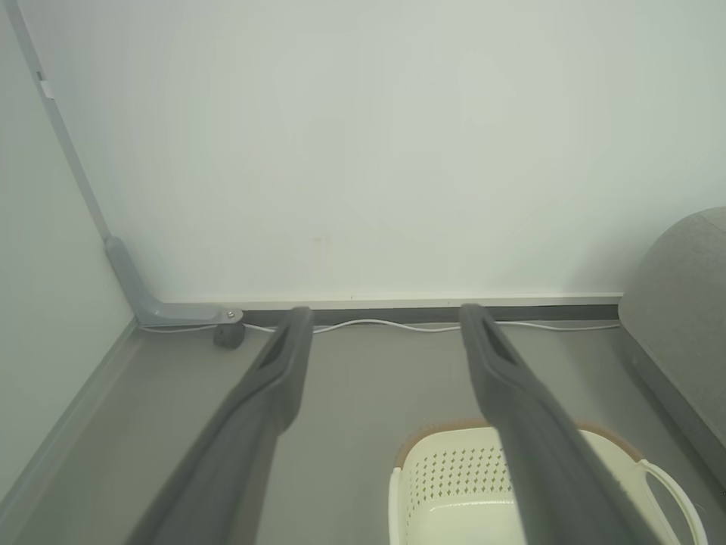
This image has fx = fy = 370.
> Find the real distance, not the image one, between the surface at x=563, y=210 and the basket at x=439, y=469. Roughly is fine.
495 millimeters.
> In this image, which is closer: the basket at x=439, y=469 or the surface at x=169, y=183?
The basket at x=439, y=469.
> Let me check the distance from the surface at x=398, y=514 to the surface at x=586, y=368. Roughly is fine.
507 millimeters.
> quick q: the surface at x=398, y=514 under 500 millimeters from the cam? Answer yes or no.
Yes.
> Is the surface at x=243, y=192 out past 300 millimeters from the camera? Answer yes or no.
Yes.
